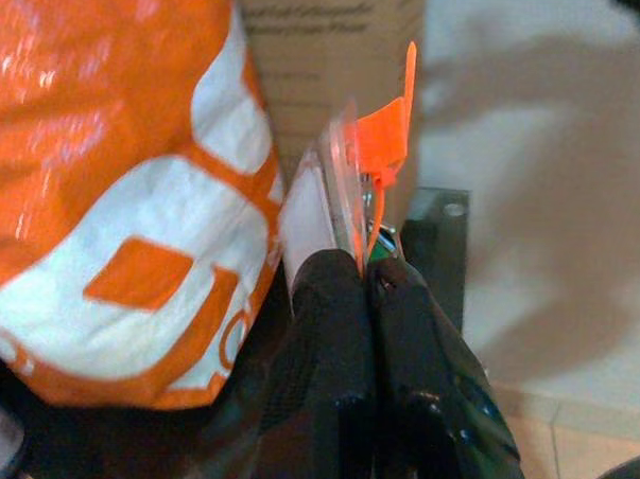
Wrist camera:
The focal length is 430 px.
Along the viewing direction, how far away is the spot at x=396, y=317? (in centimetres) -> 7.0
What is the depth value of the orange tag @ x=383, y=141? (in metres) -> 0.119
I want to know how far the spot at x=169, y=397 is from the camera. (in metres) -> 0.362
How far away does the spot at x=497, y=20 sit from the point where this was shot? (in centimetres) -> 51.3
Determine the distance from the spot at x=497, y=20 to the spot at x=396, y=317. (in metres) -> 0.558
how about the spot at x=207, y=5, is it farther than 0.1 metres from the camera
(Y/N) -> Y.
